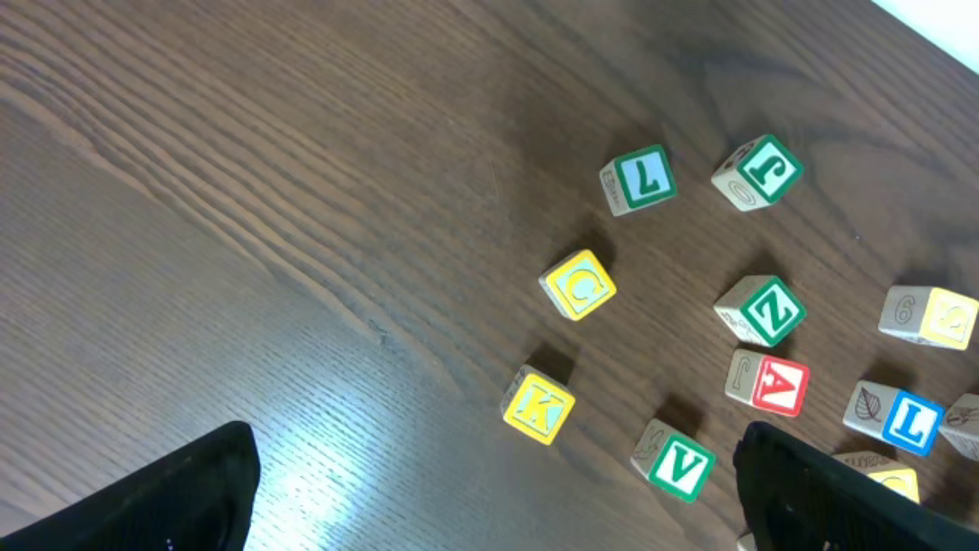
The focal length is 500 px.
How much do the fingers need to go left or right to get in line with the yellow-faced cube at (x=575, y=282)? I need it in centimetres.
4.6 centimeters to the right.
How much do the fingers need to go left or right to get in line with the light-wood cube at (x=929, y=314)? I need it in centimetres.
25.0 centimeters to the right.
How far into the scene is the light-wood cube at (x=929, y=314), counting from the camera? I need it in centimetres.
28.1 centimeters, roughly.
Along the approach direction, how far is the yellow-faced cube at (x=575, y=282) past the fingertips? I need it in centimetres.
17.1 centimeters more.
